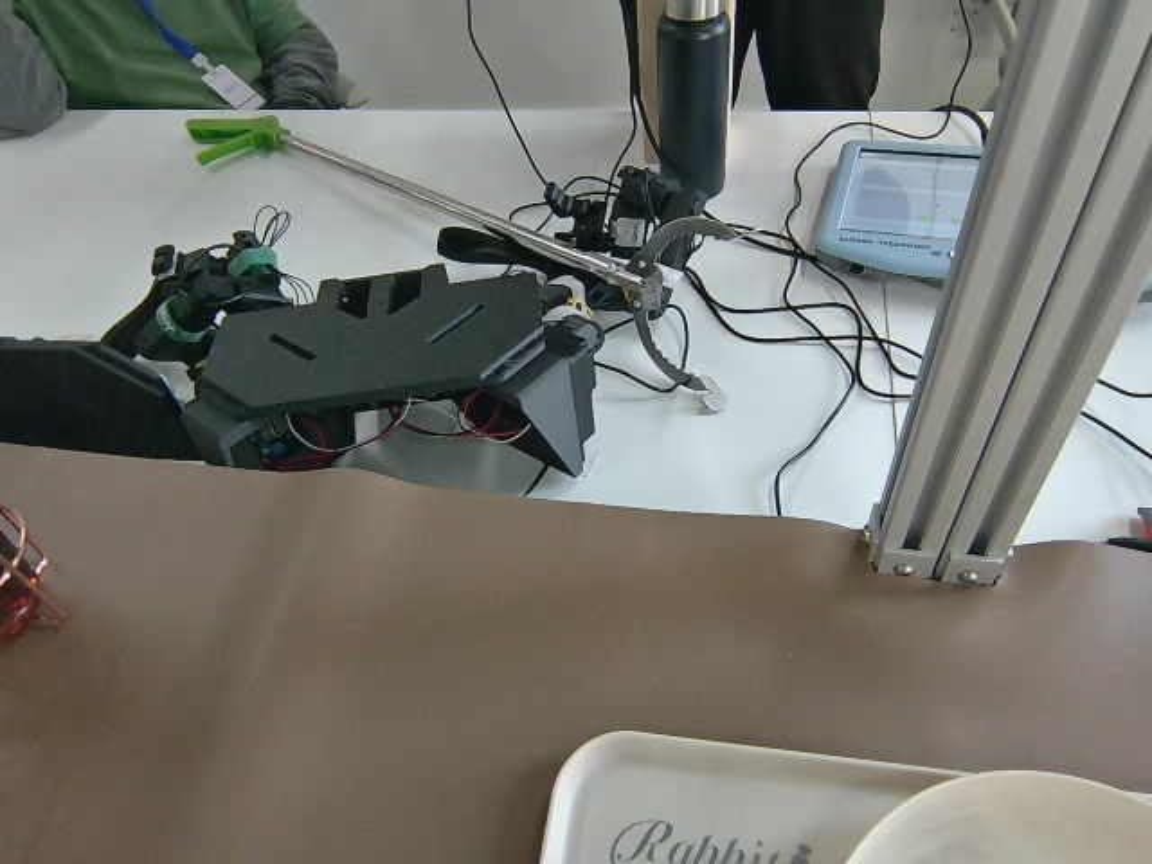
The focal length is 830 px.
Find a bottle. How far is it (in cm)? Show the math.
Position in the image: (693, 35)
Opposite edges: (659, 99), (729, 99)
Size in the image = 729 - 659 = 70 px
True size ≈ 7.0 cm
Depth = focal length · true size / size in the image = 830 · 7.0 / 70 = 83.0 cm
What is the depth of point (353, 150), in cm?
105.2
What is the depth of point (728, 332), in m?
0.761
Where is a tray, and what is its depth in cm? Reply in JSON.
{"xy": [638, 796], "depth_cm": 38.8}
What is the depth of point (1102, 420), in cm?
64.4
